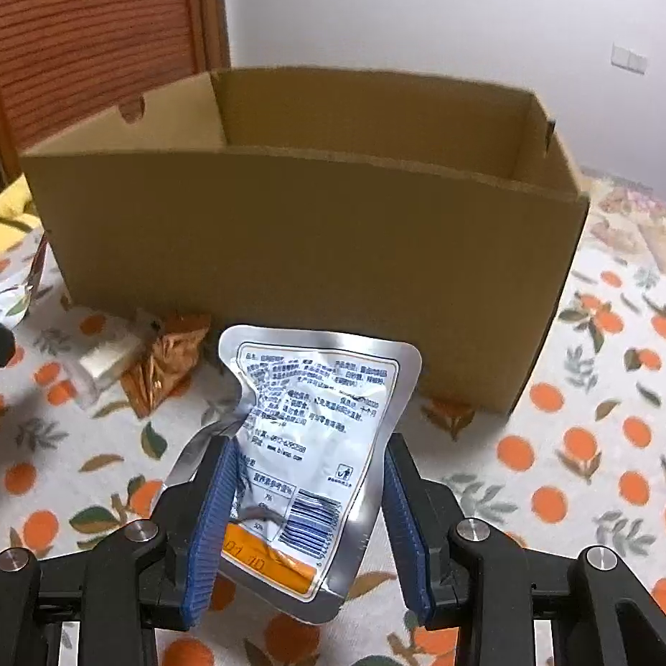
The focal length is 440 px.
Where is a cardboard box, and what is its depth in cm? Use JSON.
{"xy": [417, 209], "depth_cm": 15.5}
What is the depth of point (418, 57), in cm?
167.2
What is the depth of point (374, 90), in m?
0.336
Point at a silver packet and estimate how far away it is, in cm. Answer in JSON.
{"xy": [325, 400], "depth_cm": 12.2}
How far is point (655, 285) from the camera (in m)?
0.287
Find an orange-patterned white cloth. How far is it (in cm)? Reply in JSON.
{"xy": [632, 442], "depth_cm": 18.6}
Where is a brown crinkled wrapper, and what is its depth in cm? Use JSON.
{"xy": [174, 352], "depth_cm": 23.2}
